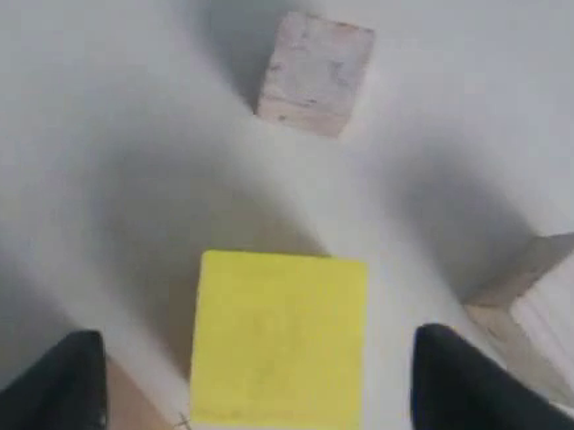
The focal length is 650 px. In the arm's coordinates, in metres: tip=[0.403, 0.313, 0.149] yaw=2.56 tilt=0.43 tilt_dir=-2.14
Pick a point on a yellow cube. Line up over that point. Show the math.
Yellow cube: at (281, 318)
Spot straight below the gripper: (249, 311)
Gap right in the image ~ 0.012 m
Gap up in the image ~ -0.002 m
Image right, in the arm's axes = (cos(yaw), sin(yaw)) = (cos(2.56), sin(2.56)) = (-0.836, 0.549)
Image up, in the arm's axes = (-sin(yaw), cos(yaw)) = (-0.549, -0.836)
Move = gap right * image right + gap up * image up = 0.012 * (-0.836, 0.549) + (-0.002) * (-0.549, -0.836) = (-0.009, 0.008) m
New position = tip + move = (0.403, 0.313) + (-0.009, 0.008) = (0.394, 0.321) m
Distance to move = sqrt((-0.009)**2 + 0.008**2) = 0.012 m
Lined up already (within 0.02 m)? 0.012 < 0.02, so yes
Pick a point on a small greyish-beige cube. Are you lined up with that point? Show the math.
Small greyish-beige cube: at (319, 61)
Spot straight below the gripper: (249, 311)
Gap right in the image ~ 0.027 m
Gap up in the image ~ 0.099 m
Image right, in the arm's axes = (cos(yaw), sin(yaw)) = (cos(2.56), sin(2.56)) = (-0.836, 0.549)
Image up, in the arm's axes = (-sin(yaw), cos(yaw)) = (-0.549, -0.836)
Move = gap right * image right + gap up * image up = 0.027 * (-0.836, 0.549) + 0.099 * (-0.549, -0.836) = (-0.077, -0.068) m
New position = tip + move = (0.403, 0.313) + (-0.077, -0.068) = (0.326, 0.245) m
Distance to move = sqrt((-0.077)**2 + (-0.068)**2) = 0.103 m
Lined up (within 0.02 m)? 0.103 >= 0.02, so no
